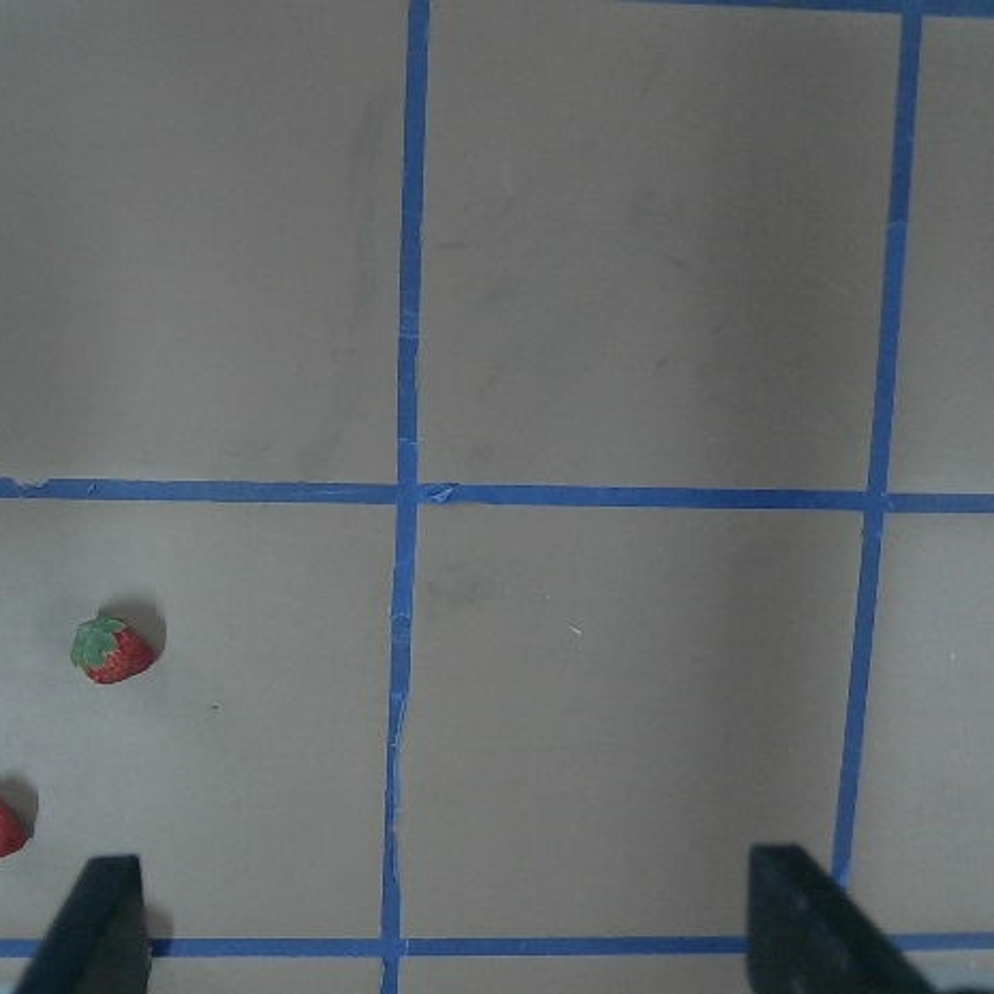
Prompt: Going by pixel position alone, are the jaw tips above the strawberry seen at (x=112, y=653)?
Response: No.

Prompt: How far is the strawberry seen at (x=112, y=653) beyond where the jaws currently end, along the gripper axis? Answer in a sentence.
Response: Projected onto the approach axis, the distance from the fingertips to the strawberry seen at (x=112, y=653) comes to 297 millimetres.

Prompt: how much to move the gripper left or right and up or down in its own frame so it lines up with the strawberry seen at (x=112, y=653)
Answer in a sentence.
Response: The in-plane displacement from the gripper axis to the strawberry seen at (x=112, y=653) amounts to 132 millimetres to the left and 37 millimetres down.

